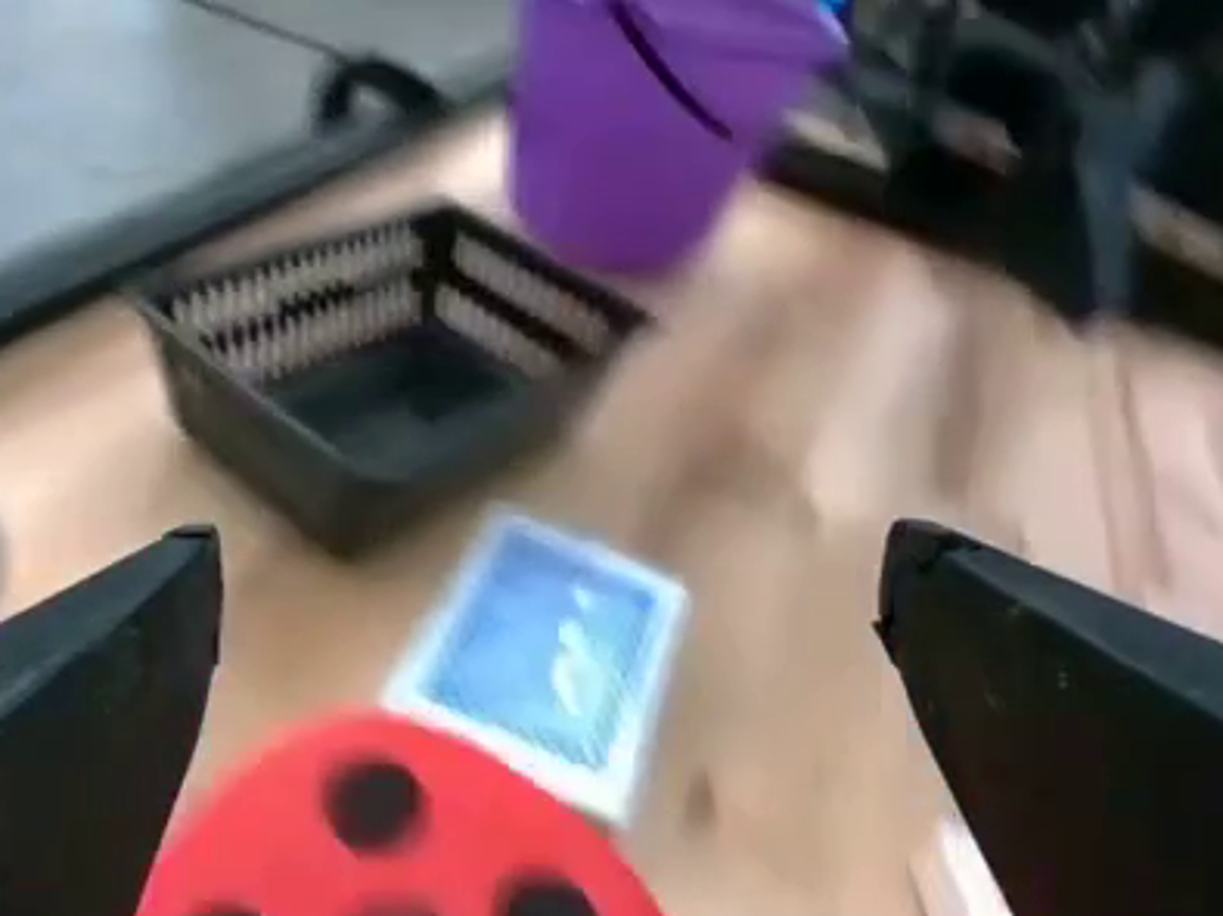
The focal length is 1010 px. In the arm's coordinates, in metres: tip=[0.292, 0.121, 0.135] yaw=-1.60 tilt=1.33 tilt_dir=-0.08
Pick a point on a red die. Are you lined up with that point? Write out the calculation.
Red die: pixel (401, 830)
Where the gripper would land, going straight down: (446, 907)
Error right in the image ≈ -0.007 m
Error up in the image ≈ 0.012 m
Image right, in the arm's axes = (cos(yaw), sin(yaw)) = (cos(-1.60), sin(-1.60)) = (-0.029, -1.000)
Image up, in the arm's axes = (-sin(yaw), cos(yaw)) = (1.000, -0.029)
Move = error right × image right + error up × image up = -0.007 × (-0.029, -1.000) + 0.012 × (1.000, -0.029) = (0.012, 0.007) m
Goal = tip + move = (0.292, 0.121) + (0.012, 0.007) = (0.304, 0.128) m
Length of the move = √(0.012² + 0.007²) = 0.014 m
Lined up (within 0.02 m)? 0.014 < 0.02, so yes
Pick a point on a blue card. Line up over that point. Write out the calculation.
Blue card: pixel (538, 641)
Where the gripper would land, going straight down: (446, 907)
Error right in the image ≈ 0.035 m
Error up in the image ≈ 0.112 m
Image right, in the arm's axes = (cos(yaw), sin(yaw)) = (cos(-1.60), sin(-1.60)) = (-0.029, -1.000)
Image up, in the arm's axes = (-sin(yaw), cos(yaw)) = (1.000, -0.029)
Move = error right × image right + error up × image up = 0.035 × (-0.029, -1.000) + 0.112 × (1.000, -0.029) = (0.111, -0.038) m
Goal = tip + move = (0.292, 0.121) + (0.111, -0.038) = (0.403, 0.083) m
Length of the move = √(0.111² + (-0.038)²) = 0.117 m
Lined up to begin with (within 0.02 m)? 0.117 ≥ 0.02, so no
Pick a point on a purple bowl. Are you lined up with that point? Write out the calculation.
Purple bowl: pixel (647, 82)
Where the gripper would land, going straight down: (446, 907)
Error right in the image ≈ 0.075 m
Error up in the image ≈ 0.350 m
Image right, in the arm's axes = (cos(yaw), sin(yaw)) = (cos(-1.60), sin(-1.60)) = (-0.029, -1.000)
Image up, in the arm's axes = (-sin(yaw), cos(yaw)) = (1.000, -0.029)
Move = error right × image right + error up × image up = 0.075 × (-0.029, -1.000) + 0.350 × (1.000, -0.029) = (0.348, -0.085) m
Goal = tip + move = (0.292, 0.121) + (0.348, -0.085) = (0.640, 0.036) m
Length of the move = √(0.348² + (-0.085)²) = 0.358 m
Lined up (within 0.02 m)? 0.358 ≥ 0.02, so no
